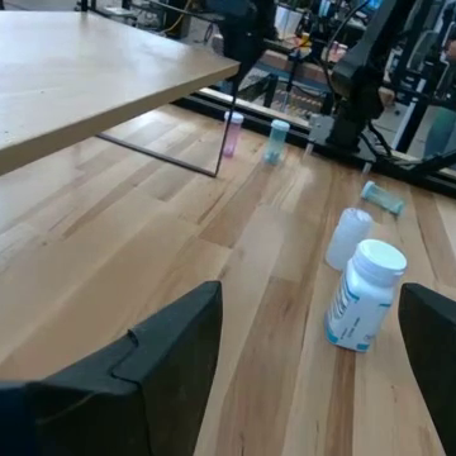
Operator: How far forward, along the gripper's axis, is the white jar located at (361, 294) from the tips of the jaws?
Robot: 17.7 cm.
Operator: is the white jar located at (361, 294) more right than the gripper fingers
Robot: Yes.
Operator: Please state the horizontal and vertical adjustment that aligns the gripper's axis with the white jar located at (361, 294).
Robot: Right: 4.9 cm and down: 9.4 cm.
